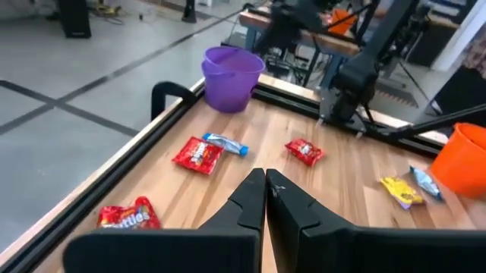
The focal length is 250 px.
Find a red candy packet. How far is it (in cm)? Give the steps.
Pixel: (200, 154)
Opposite edges: (182, 149), (215, 162)
Apparent size = √((215 − 182)² + (162 − 149)²) = 35 px
Real size ≈ 6.7 cm
Distance = focal length × real size ÷ apparent size = 250 × 6.7 ÷ 35 = 47.9 cm
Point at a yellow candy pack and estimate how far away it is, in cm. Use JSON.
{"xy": [400, 190], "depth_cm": 49.6}
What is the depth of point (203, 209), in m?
0.374
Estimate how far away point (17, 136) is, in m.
1.471
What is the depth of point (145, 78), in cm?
237.6
